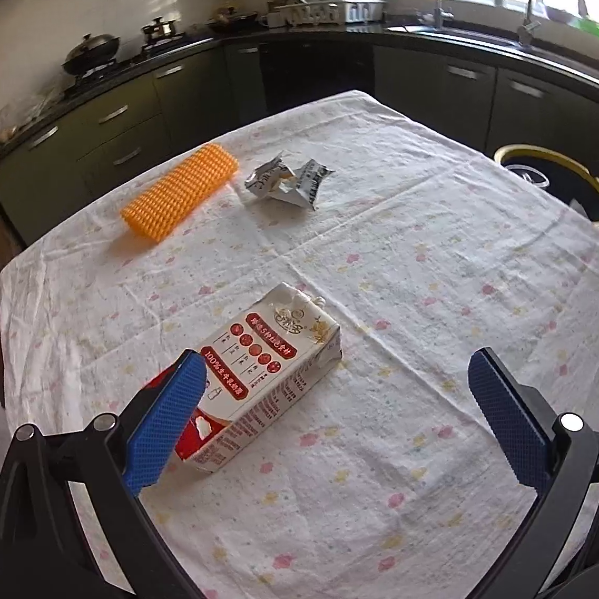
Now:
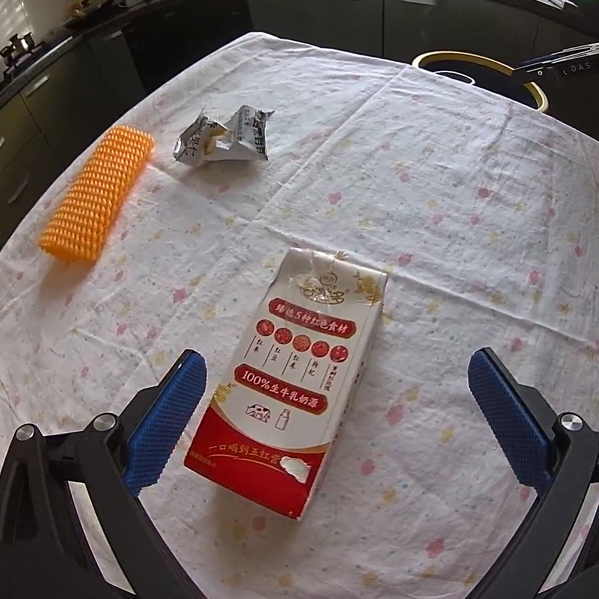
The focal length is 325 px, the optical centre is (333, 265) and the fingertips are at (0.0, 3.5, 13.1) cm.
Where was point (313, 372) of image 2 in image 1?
[250, 372]
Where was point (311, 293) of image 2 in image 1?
[280, 319]
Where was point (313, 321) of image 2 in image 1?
[271, 338]
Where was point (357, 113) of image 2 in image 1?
[411, 189]
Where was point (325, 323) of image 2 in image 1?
[278, 343]
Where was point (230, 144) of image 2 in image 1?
[290, 188]
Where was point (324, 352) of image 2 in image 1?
[265, 362]
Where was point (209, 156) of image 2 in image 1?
[272, 193]
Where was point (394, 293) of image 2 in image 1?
[358, 348]
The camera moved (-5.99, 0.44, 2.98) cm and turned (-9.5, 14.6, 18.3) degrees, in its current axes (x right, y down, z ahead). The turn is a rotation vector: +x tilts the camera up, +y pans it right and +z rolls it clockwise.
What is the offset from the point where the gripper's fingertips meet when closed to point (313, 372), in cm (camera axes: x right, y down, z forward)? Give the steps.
Match in image 1: (250, 372)
Lens distortion: small
Corrected for the turn = (250, 372) rotated by (9.5, -14.6, -18.3) degrees = (194, 357)
Parallax in x = 194 − 313 = -119 px
Pixels from centre = 194 − 333 = -139 px
Depth = (focal length × move right − pixels from centre × move ahead) / parallax = (325 × (-5.99) − (-139) × 2.98) / (-119) = (-1946.75 − (-414.22)) / (-119) = -1532.53 / (-119) = 12.9 cm
Right of the camera ≈ -0.8 cm
Down from the camera ≈ 4.4 cm
Offset = (right, down, depth) − fingertips = (-0.8, 4.4, 12.9) − (0.0, 3.5, 13.1) = (-0.8, 0.9, -0.2) cm
Is that point where the fingertips would close? yes
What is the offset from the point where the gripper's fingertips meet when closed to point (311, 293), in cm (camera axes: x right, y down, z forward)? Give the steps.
Match in image 1: (280, 319)
Lens distortion: small
Corrected for the turn = (280, 319) rotated by (9.5, -14.6, -18.3) degrees = (205, 295)
Parallax in x = 205 − 311 = -106 px
Pixels from centre = 205 − 333 = -128 px
Depth = (focal length × move right − pixels from centre × move ahead) / parallax = (325 × (-5.99) − (-128) × 2.98) / (-106) = (-1946.75 − (-381.44)) / (-106) = -1565.31 / (-106) = 14.8 cm
Right of the camera = (x − centre x) × depth / focal length = (311 − 333) × 14.8 / 325 = -1.0 cm
Down from the camera = (y − centre y) × depth / focal length = (293 − 265) × 14.8 / 325 = 1.3 cm
Offset = (right, down, depth) − fingertips = (-1.0, 1.3, 14.8) − (0.0, 3.5, 13.1) = (-1.0, -2.2, 1.7) cm
Is that point where the fingertips would close? no
